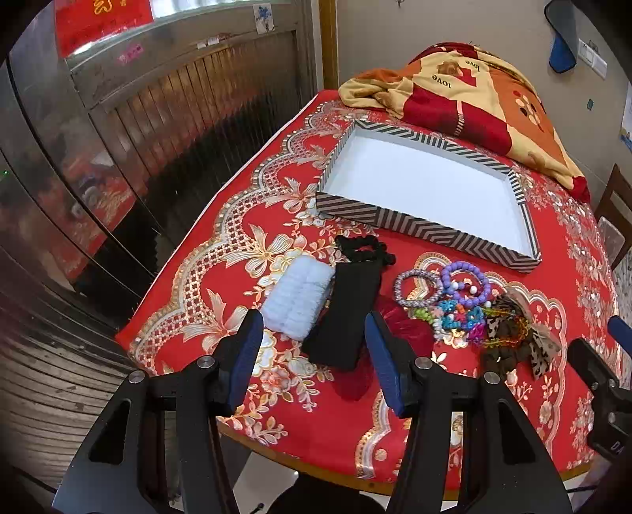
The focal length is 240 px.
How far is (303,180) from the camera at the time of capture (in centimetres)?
35.7

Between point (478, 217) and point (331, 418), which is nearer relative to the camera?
point (331, 418)

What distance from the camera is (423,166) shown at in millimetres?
369

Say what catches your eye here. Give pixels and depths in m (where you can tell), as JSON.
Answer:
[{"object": "white scrunchie", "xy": [296, 301], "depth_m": 0.218}, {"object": "patchwork blanket", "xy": [474, 95], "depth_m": 0.411}, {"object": "shallow striped box", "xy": [423, 229], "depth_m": 0.270}, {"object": "metal door", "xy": [138, 119], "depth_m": 0.248}, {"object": "black band", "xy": [348, 312]}, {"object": "lilac woven bracelet", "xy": [419, 293]}]

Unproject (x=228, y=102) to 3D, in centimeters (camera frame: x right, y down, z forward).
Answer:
(-17.9, -33.4, 42.1)

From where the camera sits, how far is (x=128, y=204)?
0.288m

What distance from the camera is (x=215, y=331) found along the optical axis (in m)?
0.240

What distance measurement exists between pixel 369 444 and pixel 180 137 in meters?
0.509

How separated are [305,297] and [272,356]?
0.226ft

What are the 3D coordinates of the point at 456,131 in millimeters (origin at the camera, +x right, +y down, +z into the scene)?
(319, -283, 417)

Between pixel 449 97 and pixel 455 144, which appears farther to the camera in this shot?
pixel 449 97

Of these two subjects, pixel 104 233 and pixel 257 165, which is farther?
pixel 257 165

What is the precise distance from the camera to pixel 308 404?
7.78 inches

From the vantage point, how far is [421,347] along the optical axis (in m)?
0.204

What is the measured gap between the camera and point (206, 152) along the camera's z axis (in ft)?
1.401

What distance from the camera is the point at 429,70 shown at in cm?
48.1

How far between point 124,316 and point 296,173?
1.270 ft

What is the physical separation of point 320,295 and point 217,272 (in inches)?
5.30
